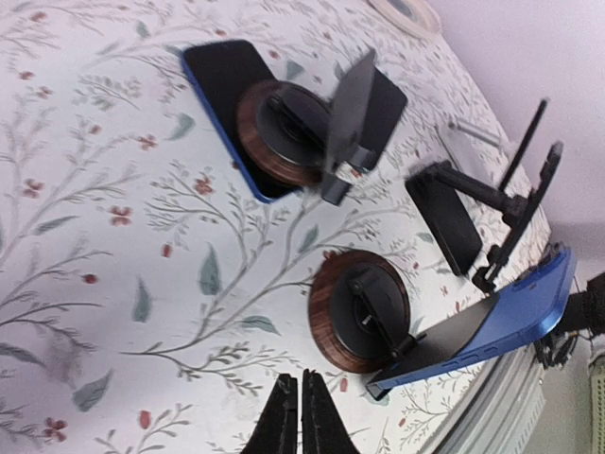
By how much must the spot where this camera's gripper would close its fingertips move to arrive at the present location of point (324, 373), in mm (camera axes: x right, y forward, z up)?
(17, 108, -50)

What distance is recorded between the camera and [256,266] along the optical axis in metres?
0.205

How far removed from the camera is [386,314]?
20.9cm

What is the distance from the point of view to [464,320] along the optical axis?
17.6 cm

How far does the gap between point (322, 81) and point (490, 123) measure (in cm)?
37.2

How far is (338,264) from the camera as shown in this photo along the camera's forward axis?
0.744ft

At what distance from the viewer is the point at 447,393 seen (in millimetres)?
246

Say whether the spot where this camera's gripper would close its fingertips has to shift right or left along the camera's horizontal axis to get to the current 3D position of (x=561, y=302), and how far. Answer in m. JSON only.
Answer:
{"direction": "right", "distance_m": 0.107}

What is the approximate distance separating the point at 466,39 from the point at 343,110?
569 mm

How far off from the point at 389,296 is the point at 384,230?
67 millimetres

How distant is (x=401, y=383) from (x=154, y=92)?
261 mm

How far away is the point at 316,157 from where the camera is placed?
23.2cm

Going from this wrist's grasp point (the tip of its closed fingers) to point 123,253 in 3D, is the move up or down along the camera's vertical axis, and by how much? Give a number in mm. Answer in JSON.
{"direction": "up", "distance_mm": 34}

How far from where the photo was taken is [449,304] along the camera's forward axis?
28.2cm

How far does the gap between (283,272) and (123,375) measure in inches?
4.73

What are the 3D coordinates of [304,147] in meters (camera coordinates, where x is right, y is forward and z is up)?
(0.004, 0.229, 0.054)

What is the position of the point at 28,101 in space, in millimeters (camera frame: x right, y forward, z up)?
(-189, 158, 84)

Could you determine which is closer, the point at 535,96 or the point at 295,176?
the point at 295,176

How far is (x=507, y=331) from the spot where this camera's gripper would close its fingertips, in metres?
0.091

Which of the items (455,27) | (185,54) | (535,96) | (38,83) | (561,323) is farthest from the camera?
(455,27)

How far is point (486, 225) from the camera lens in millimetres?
362

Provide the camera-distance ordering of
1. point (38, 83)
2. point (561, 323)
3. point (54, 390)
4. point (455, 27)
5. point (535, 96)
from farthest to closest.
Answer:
1. point (455, 27)
2. point (535, 96)
3. point (561, 323)
4. point (38, 83)
5. point (54, 390)

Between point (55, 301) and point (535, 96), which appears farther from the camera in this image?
point (535, 96)

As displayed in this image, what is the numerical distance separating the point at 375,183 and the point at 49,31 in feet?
1.044

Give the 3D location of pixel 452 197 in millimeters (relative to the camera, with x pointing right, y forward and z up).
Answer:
(167, 325, 28)

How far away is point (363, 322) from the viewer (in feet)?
0.697

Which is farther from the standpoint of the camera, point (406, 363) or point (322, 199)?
point (322, 199)
